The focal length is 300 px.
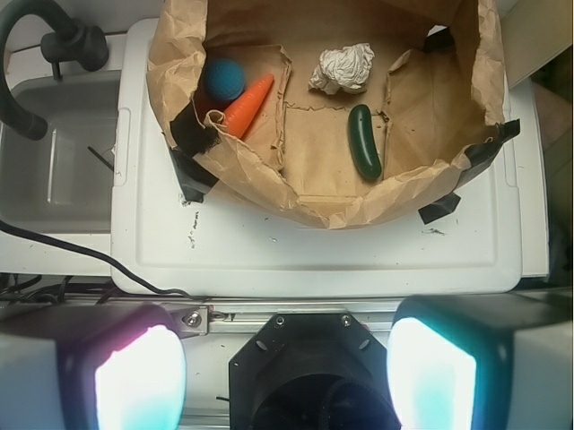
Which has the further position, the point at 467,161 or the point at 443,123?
the point at 443,123

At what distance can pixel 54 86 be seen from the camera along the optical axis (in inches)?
12.60

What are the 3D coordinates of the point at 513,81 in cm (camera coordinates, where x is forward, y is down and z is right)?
(28.4, -14.4, 25.2)

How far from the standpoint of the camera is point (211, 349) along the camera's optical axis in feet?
0.93

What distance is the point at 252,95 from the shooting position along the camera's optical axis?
28.0 cm

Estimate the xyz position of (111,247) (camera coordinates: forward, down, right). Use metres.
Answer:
(0.294, 0.029, -0.163)

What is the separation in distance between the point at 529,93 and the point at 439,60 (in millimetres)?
125

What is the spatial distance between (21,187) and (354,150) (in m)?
0.38

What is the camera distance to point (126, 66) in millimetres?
312

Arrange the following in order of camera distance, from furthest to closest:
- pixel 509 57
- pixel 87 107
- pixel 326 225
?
pixel 87 107
pixel 509 57
pixel 326 225

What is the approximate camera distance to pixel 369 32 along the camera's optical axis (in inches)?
11.38

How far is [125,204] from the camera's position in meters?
0.30

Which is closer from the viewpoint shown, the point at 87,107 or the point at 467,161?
the point at 467,161

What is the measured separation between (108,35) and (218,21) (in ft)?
0.51

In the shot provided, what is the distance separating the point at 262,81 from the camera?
284 millimetres

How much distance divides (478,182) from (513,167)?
0.05 m

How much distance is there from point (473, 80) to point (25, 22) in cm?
45.7

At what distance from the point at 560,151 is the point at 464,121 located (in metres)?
0.29

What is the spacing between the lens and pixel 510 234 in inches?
11.18

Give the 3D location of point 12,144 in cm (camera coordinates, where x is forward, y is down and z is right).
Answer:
(32.4, -8.9, -31.0)

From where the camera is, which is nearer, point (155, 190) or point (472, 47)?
point (472, 47)

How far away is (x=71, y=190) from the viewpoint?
331 millimetres

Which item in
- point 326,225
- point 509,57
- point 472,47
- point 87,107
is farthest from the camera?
point 87,107
